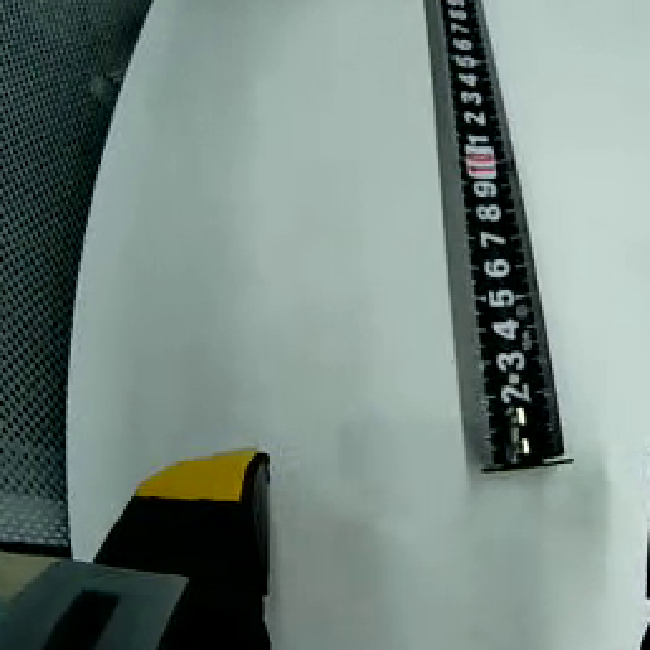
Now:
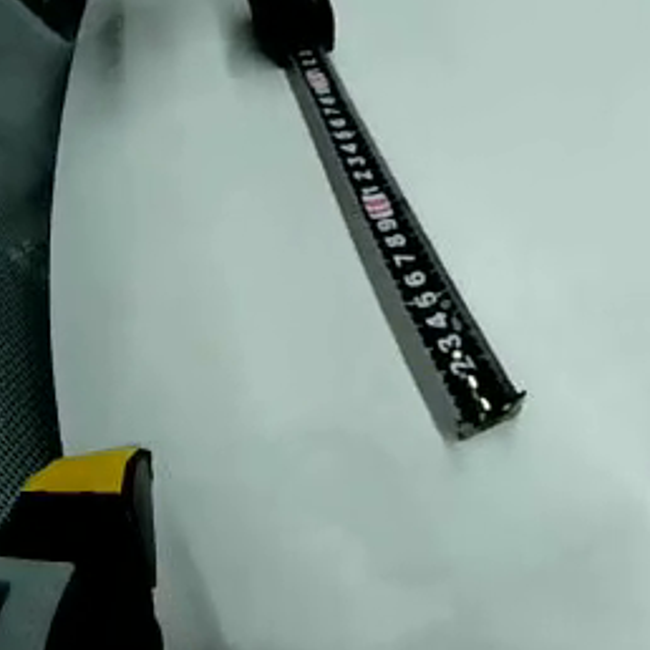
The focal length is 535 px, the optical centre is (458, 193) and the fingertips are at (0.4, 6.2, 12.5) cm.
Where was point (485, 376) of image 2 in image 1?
[536, 415]
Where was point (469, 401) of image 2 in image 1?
[508, 437]
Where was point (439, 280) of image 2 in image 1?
[524, 280]
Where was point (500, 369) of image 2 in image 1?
[555, 409]
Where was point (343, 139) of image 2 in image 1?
[464, 67]
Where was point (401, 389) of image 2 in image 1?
[440, 396]
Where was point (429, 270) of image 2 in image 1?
[516, 263]
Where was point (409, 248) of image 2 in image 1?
[502, 226]
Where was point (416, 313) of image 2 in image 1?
[485, 313]
